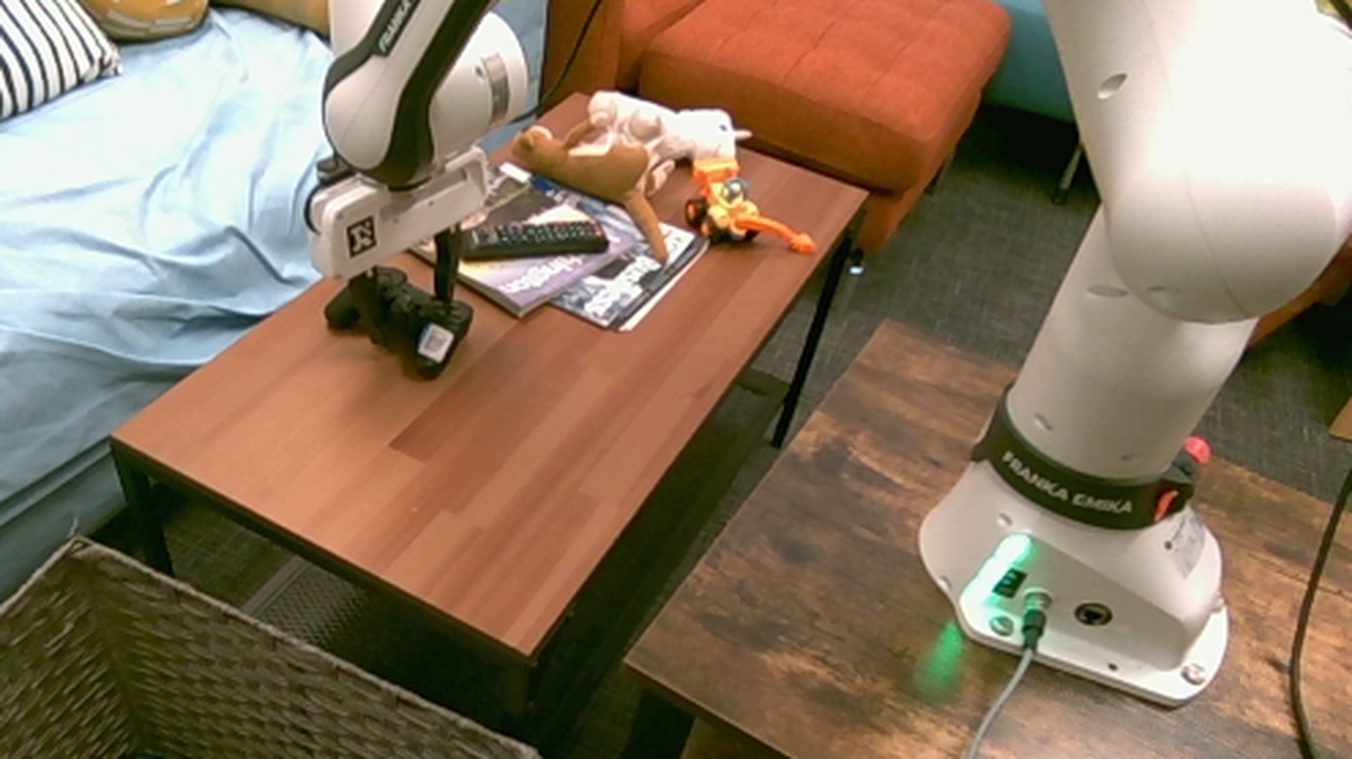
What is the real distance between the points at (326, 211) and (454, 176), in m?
0.15
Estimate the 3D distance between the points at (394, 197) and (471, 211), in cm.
10.8
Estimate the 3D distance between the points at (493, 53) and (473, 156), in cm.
17.9
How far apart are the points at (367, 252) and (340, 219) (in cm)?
4.9
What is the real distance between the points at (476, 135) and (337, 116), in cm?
11.3
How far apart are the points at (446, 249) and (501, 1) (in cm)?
36.9
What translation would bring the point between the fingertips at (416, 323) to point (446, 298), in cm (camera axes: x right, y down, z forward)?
3.0, -2.7, 0.9
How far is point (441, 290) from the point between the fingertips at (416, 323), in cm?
4.4
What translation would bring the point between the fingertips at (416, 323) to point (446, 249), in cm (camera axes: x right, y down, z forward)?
3.4, -6.7, -3.6
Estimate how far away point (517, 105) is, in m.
0.87
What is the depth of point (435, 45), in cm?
73.0
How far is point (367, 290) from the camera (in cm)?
101.9
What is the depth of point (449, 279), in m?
1.09
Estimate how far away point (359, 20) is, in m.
0.85
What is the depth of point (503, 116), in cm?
86.6
